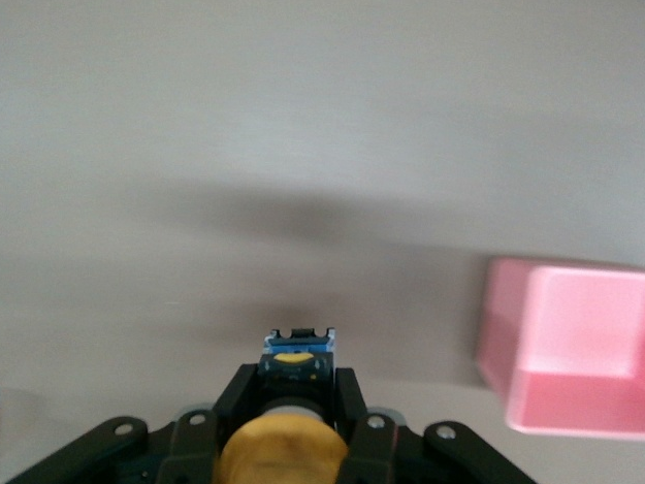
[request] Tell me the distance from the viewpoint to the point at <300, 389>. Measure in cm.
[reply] It's roughly 14 cm from the lens.
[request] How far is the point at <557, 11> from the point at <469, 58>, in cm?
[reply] roughly 7 cm
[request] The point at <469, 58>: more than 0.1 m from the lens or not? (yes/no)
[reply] yes
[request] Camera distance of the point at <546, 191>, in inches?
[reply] 12 in or so.
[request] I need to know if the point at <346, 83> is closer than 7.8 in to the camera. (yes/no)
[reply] no
